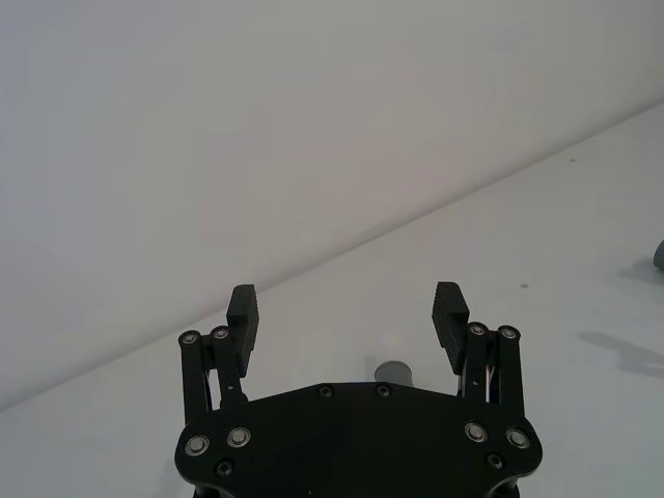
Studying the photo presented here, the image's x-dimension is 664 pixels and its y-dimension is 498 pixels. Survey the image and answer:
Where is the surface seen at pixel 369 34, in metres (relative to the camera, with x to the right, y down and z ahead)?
(0.037, -0.205, 0.386)

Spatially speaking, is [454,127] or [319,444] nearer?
[319,444]

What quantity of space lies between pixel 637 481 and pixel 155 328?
36.9cm

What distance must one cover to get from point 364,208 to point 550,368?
252 millimetres

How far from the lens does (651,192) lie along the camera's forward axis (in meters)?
0.485

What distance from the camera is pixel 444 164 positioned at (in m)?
0.509

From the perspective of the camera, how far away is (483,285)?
370mm

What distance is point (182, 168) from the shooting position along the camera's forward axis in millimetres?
338

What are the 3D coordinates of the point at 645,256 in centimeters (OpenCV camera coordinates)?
(29.5, 0.6, 37.9)

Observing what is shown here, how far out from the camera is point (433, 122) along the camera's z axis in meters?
0.472

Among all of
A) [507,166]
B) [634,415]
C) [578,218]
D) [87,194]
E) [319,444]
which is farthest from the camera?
[507,166]

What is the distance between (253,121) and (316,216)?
0.121m

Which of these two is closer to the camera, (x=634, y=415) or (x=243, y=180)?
(x=634, y=415)

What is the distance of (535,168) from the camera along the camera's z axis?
58.9cm

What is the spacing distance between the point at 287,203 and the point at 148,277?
14.6 cm

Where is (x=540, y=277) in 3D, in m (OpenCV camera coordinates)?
(0.191, 0.025, 0.371)

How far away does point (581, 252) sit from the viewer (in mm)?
397

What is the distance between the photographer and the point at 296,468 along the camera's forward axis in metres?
0.091

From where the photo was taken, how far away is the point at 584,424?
0.243m

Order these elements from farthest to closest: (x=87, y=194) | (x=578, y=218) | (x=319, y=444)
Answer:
(x=578, y=218)
(x=87, y=194)
(x=319, y=444)

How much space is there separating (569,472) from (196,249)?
320 mm

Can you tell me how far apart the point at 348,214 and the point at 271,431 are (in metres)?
0.369

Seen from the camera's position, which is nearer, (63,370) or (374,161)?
(63,370)
